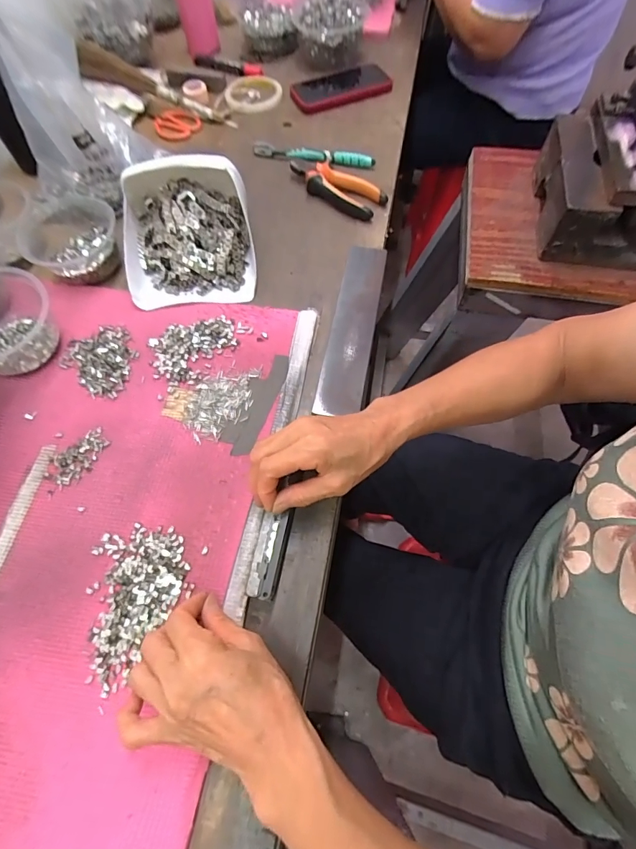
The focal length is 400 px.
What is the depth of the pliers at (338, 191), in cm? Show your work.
Edge pixels: (290, 162), (384, 205)
Real span across the line of sight ≈ 14.6 cm
Span in pixels = sqrt((384 - 290)^2 + (205 - 162)^2) = 103 px
Depth = focal length * real span / span in pixels = 400 * 14.6 / 103 = 56.7 cm
